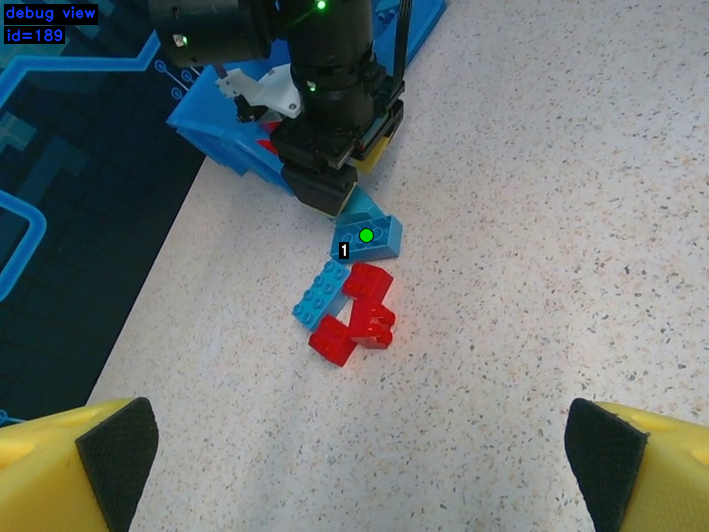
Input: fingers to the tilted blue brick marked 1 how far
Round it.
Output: The fingertips are 30 cm from the tilted blue brick marked 1.
